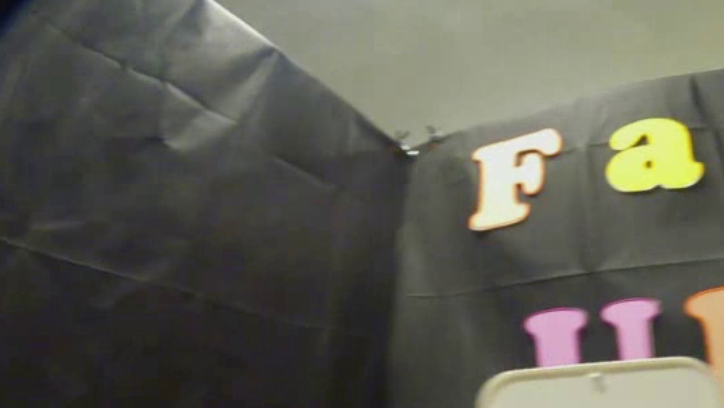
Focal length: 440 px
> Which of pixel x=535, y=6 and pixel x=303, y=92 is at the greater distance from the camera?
Pixel x=535, y=6.
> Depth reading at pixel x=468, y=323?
~98.4 centimetres.
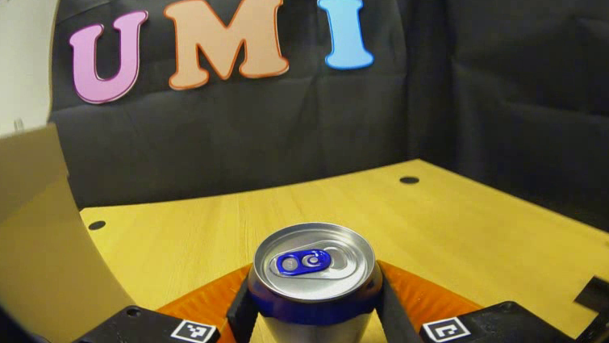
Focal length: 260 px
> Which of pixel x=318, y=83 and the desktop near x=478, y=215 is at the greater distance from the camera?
Pixel x=318, y=83.
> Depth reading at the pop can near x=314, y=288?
~10.3 centimetres.
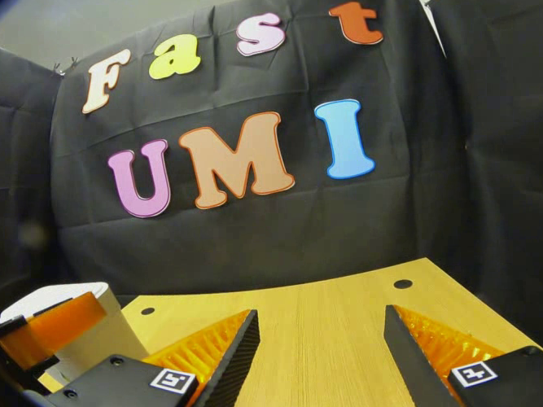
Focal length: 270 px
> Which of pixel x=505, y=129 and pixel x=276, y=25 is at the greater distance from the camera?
Pixel x=276, y=25.
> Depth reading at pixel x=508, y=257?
~65.0 centimetres.
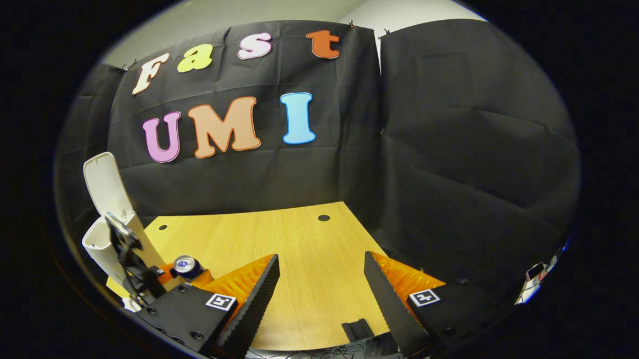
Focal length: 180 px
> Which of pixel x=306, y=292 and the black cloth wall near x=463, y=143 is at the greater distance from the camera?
The black cloth wall near x=463, y=143.
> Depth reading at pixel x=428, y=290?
~6.7 centimetres.
